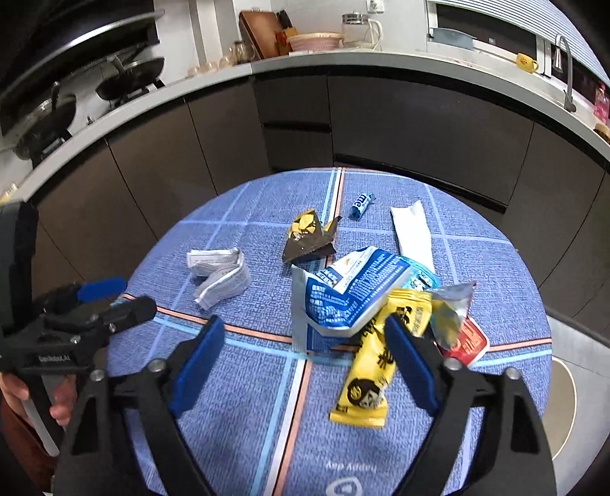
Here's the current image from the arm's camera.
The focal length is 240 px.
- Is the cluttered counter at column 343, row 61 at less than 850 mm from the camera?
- yep
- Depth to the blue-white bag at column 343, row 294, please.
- about 193 mm
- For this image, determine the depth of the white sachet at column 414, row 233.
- about 262 mm
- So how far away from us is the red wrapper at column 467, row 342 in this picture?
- about 168 mm
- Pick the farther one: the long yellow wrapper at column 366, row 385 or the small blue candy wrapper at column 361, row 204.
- the small blue candy wrapper
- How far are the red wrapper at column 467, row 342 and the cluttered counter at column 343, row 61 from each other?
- about 784 mm
